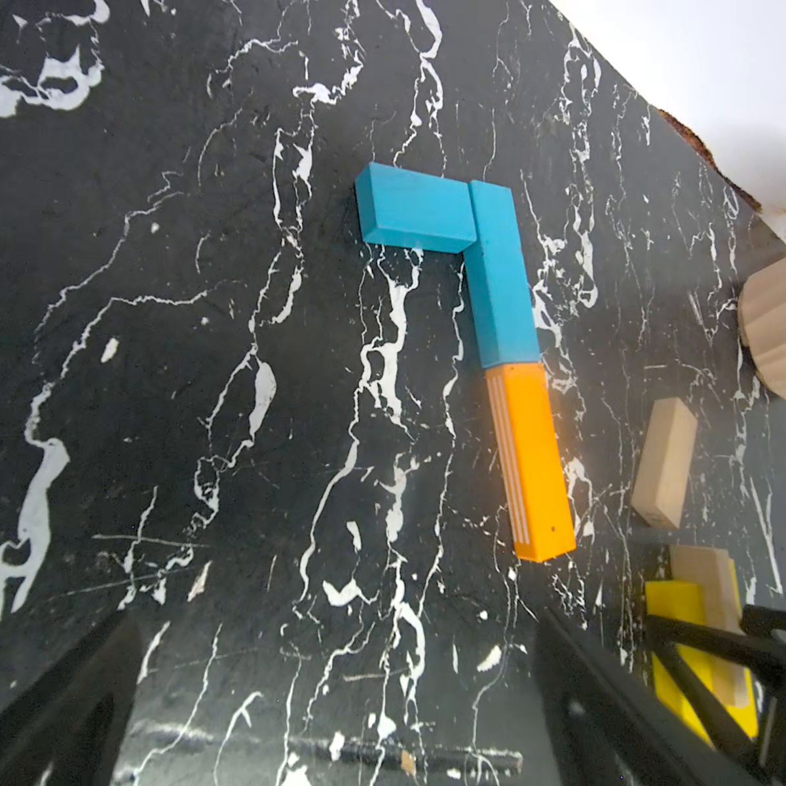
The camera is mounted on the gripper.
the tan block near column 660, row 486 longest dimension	8 centimeters
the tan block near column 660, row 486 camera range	25 centimeters
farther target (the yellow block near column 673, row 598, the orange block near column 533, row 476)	the yellow block
